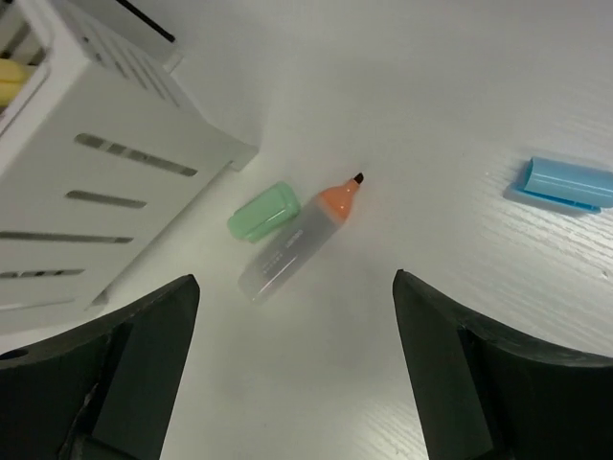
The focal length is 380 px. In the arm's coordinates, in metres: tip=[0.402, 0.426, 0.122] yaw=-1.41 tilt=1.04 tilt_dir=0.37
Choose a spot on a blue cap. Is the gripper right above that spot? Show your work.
Blue cap: at (581, 189)
Spot straight below the gripper: (347, 282)
Error right in the image ≈ 0.118 m
Error up in the image ≈ 0.042 m
Image right, in the arm's axes = (cos(yaw), sin(yaw)) = (cos(-1.41), sin(-1.41)) = (0.160, -0.987)
Image up, in the arm's axes = (-sin(yaw), cos(yaw)) = (0.987, 0.160)
Move = error right × image right + error up × image up = 0.118 × (0.160, -0.987) + 0.042 × (0.987, 0.160) = (0.060, -0.110) m
Target = tip + move = (0.402, 0.426) + (0.060, -0.110) = (0.462, 0.316) m
Length of the move = √(0.060² + (-0.110)²) = 0.125 m
Lined up (within 0.02 m)? 0.125 ≥ 0.02, so no
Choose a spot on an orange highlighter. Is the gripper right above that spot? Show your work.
Orange highlighter: at (327, 211)
Spot straight below the gripper: (347, 282)
Error right in the image ≈ -0.010 m
Error up in the image ≈ 0.043 m
Image right, in the arm's axes = (cos(yaw), sin(yaw)) = (cos(-1.41), sin(-1.41)) = (0.160, -0.987)
Image up, in the arm's axes = (-sin(yaw), cos(yaw)) = (0.987, 0.160)
Move = error right × image right + error up × image up = -0.010 × (0.160, -0.987) + 0.043 × (0.987, 0.160) = (0.041, 0.017) m
Target = tip + move = (0.402, 0.426) + (0.041, 0.017) = (0.443, 0.443) m
Length of the move = √(0.041² + 0.017²) = 0.044 m
Lined up (within 0.02 m)? 0.044 ≥ 0.02, so no
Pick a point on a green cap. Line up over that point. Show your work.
Green cap: at (275, 205)
Spot straight below the gripper: (347, 282)
Error right in the image ≈ -0.039 m
Error up in the image ≈ 0.047 m
Image right, in the arm's axes = (cos(yaw), sin(yaw)) = (cos(-1.41), sin(-1.41)) = (0.160, -0.987)
Image up, in the arm's axes = (-sin(yaw), cos(yaw)) = (0.987, 0.160)
Move = error right × image right + error up × image up = -0.039 × (0.160, -0.987) + 0.047 × (0.987, 0.160) = (0.040, 0.046) m
Target = tip + move = (0.402, 0.426) + (0.040, 0.046) = (0.442, 0.472) m
Length of the move = √(0.040² + 0.046²) = 0.061 m
Lined up already (within 0.02 m)? 0.061 ≥ 0.02, so no
